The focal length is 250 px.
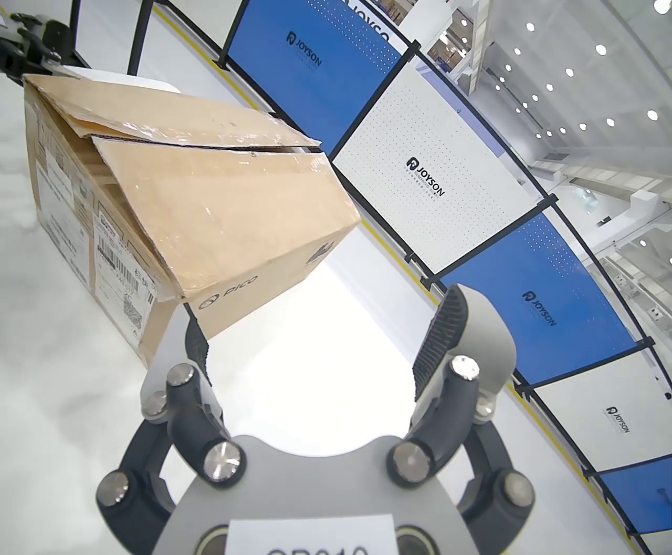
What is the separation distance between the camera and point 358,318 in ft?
1.674

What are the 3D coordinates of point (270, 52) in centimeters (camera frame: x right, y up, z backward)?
(-48.6, 204.1, -212.9)

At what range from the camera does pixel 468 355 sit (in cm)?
8.1

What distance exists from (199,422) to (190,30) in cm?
355.1

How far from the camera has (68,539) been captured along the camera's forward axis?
6.70 inches

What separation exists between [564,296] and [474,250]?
0.800 meters

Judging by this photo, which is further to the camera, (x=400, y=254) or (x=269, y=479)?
(x=400, y=254)

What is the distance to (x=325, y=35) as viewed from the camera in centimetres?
189.6

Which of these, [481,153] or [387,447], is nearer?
[387,447]

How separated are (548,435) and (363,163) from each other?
3114 mm

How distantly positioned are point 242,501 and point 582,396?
3.409m

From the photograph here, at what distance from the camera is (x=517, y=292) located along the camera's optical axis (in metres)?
2.149

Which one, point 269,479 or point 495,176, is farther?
point 495,176

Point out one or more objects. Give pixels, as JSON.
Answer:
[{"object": "box", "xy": [172, 209]}]

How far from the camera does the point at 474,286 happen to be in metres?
2.306

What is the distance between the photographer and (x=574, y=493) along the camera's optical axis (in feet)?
6.661

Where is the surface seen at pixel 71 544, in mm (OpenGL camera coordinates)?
(-195, -200, -169)

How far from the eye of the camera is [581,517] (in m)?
1.909
